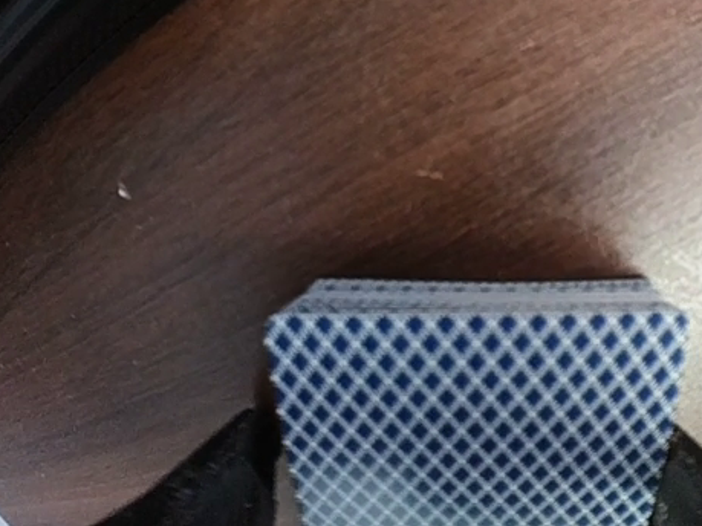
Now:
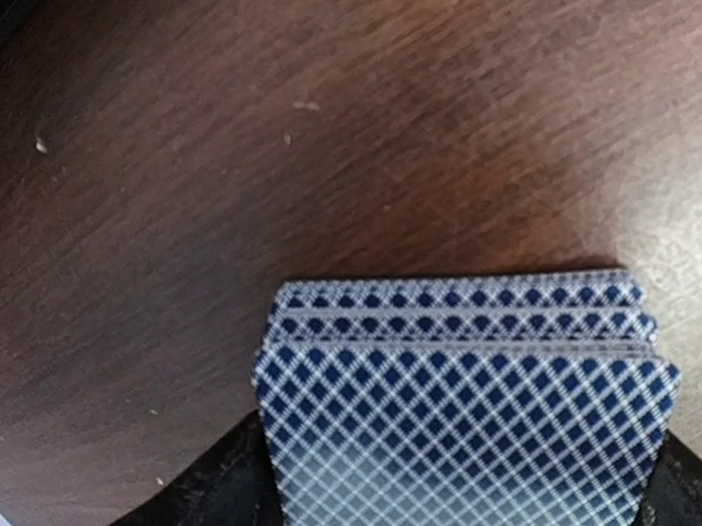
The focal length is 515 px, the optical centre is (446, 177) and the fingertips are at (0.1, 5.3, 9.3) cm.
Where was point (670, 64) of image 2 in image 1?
out of view
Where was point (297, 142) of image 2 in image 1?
[418, 209]
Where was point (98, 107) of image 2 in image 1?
[197, 159]
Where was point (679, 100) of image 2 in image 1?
out of view
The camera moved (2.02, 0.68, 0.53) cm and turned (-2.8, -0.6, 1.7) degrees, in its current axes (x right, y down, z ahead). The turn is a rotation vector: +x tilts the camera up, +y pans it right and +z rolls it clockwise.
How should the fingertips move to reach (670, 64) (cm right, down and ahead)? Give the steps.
Match in image 1: out of view, so can't triangulate
Depth by eye: about 7.5 cm
Right of the camera: about 3.6 cm
Down from the camera: about -1.8 cm
From the fingertips = (right, down, depth) - fingertips = (3.6, -1.8, 7.5) - (0.1, 5.3, 9.3) = (3.5, -7.1, -1.8) cm
Between the fingers? no
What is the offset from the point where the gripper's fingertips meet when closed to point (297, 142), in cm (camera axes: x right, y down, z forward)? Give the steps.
Match in image 1: (418, 209)
Lens distortion: small
With the camera's turn undone = (418, 209) rotated by (2.8, 0.6, -1.7) degrees = (424, 185)
Parallax in x = 424 - 297 = 127 px
Pixels from centre = 424 - 446 = -22 px
Depth = (focal length * move right - pixels from centre * move ahead) / parallax = (515 * 2.02 - (-22) * 0.53) / 127 = (1040.3 - (-11.66)) / 127 = 1051.96 / 127 = 8.3 cm
Right of the camera = (x - centre x) * depth / focal length = (297 - 446) * 8.3 / 515 = -2.4 cm
Down from the camera = (y - centre y) * depth / focal length = (142 - 177) * 8.3 / 515 = -0.6 cm
From the fingertips = (right, down, depth) - fingertips = (-2.4, -0.6, 8.3) - (0.1, 5.3, 9.3) = (-2.5, -5.9, -1.0) cm
Between the fingers? no
